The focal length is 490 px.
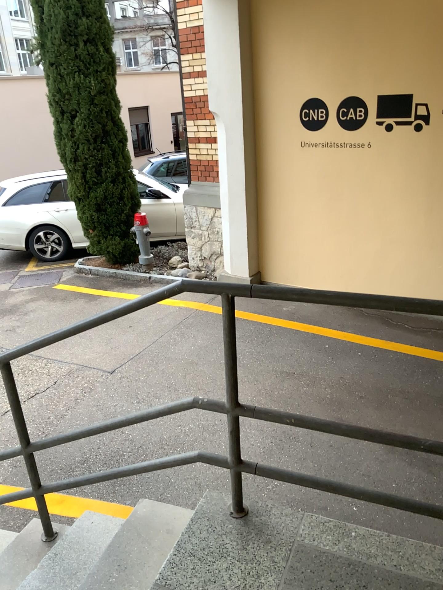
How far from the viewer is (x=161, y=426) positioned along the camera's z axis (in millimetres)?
3771

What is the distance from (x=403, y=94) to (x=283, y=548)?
4195mm

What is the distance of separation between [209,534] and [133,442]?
6.16 ft

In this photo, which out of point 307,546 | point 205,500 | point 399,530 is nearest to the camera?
point 307,546

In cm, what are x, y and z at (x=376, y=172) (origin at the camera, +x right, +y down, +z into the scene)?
(158, -118, 496)

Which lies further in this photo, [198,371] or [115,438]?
[198,371]

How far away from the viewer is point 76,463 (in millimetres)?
3410

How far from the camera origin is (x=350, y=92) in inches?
191

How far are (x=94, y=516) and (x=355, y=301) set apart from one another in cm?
165

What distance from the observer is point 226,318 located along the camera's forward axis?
1.55 meters

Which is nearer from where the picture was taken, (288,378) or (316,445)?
(316,445)

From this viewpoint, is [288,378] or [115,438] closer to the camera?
[115,438]

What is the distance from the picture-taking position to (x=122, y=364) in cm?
476

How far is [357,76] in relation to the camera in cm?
476

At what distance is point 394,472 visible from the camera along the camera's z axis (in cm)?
313

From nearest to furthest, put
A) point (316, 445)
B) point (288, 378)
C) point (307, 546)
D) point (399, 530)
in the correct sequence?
1. point (307, 546)
2. point (399, 530)
3. point (316, 445)
4. point (288, 378)

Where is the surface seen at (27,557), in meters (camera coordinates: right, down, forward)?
(-0.87, 1.21, 2.20)

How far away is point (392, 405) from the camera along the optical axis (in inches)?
150

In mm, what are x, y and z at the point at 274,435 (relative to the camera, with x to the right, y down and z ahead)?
(399, 1087, 3611)

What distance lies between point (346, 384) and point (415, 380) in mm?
574

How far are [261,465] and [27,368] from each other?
3.63 metres

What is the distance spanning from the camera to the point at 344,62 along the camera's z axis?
481 centimetres

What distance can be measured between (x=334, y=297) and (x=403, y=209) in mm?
3904
